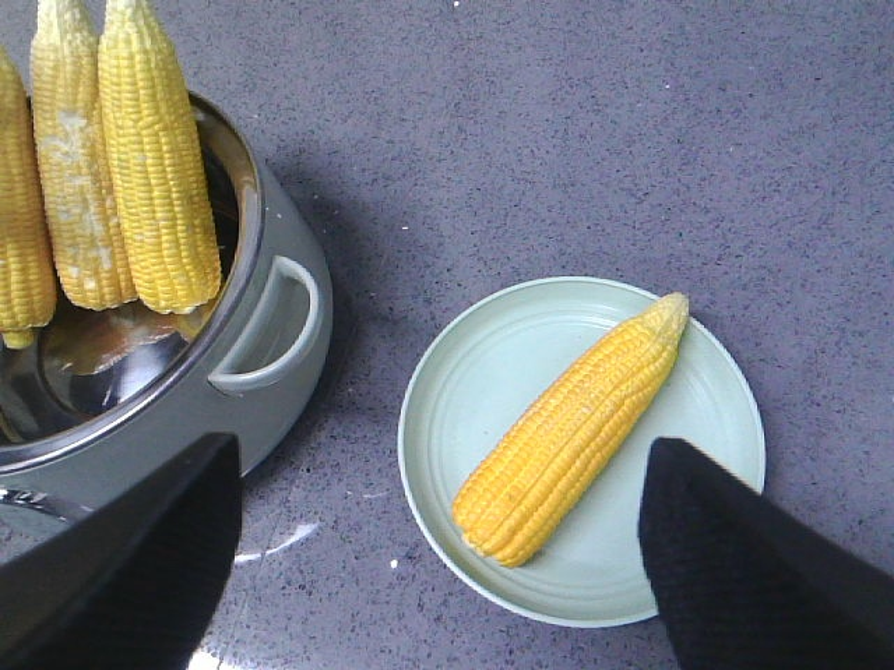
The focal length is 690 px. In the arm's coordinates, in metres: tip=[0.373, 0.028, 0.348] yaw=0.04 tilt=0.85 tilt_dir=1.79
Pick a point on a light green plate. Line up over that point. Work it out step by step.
Light green plate: pixel (504, 349)
Where the gripper would land: (536, 599)
Offset right in the image ≈ -0.013 m
Offset up in the image ≈ 0.143 m
Image right, in the arm's axes = (cos(yaw), sin(yaw)) = (cos(0.04), sin(0.04)) = (0.999, 0.040)
Image up, in the arm's axes = (-sin(yaw), cos(yaw)) = (-0.040, 0.999)
Move = offset right × image right + offset up × image up = -0.013 × (0.999, 0.040) + 0.143 × (-0.040, 0.999) = (-0.019, 0.142) m
Goal = tip + move = (0.373, 0.028) + (-0.019, 0.142) = (0.354, 0.170) m
Length of the move = √((-0.019)² + 0.142²) = 0.143 m
Lined up before the move (within 0.02 m)? 0.143 ≥ 0.02, so no
